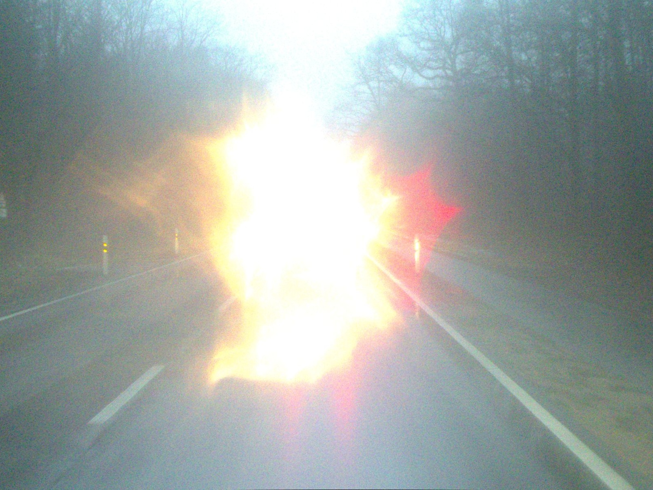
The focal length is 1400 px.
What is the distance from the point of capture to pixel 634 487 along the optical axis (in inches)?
311

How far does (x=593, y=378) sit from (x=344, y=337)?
16024 millimetres

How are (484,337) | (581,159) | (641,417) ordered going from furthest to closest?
(581,159) → (484,337) → (641,417)

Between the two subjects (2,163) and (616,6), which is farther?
(2,163)

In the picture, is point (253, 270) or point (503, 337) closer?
point (503, 337)

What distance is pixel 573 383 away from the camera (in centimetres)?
1387

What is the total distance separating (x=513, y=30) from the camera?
138ft

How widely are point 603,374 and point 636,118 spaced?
21.5 meters

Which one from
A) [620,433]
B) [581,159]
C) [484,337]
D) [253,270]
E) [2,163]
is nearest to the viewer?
[620,433]

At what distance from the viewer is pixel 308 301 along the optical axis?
29949 mm

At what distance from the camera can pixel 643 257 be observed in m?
35.4

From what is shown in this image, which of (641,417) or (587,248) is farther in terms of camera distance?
(587,248)

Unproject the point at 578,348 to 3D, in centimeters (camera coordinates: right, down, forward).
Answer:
(316, 129, 1750)

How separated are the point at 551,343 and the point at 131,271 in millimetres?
21277

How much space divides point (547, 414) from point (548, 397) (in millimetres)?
1703

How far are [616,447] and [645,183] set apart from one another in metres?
26.6

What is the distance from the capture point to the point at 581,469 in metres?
8.77

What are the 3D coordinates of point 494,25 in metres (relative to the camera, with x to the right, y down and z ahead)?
(5.11, -6.61, 42.42)

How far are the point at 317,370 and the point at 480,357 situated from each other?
14.1 meters

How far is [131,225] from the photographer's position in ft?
124

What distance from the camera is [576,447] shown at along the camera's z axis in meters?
9.41

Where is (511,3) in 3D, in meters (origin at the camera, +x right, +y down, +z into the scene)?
(5.74, -7.43, 43.20)

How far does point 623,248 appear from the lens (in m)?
41.0
